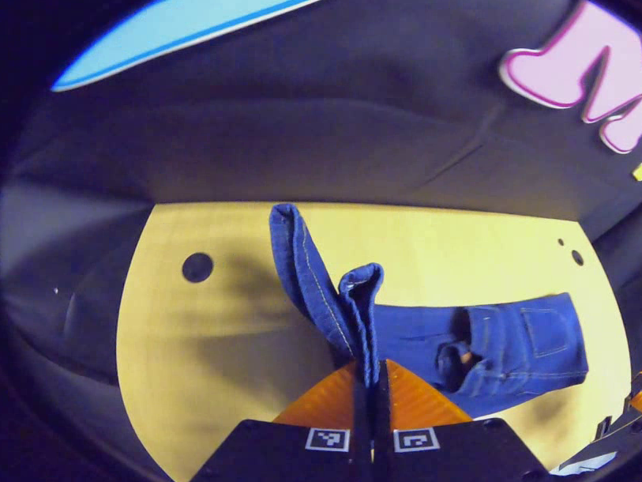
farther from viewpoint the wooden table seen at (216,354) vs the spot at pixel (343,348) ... wooden table seen at (216,354)
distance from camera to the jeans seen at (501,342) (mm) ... 274
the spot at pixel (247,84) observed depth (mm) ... 161
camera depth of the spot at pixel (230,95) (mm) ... 170
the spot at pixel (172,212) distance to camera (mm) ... 424
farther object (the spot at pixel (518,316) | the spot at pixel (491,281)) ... spot at pixel (491,281)
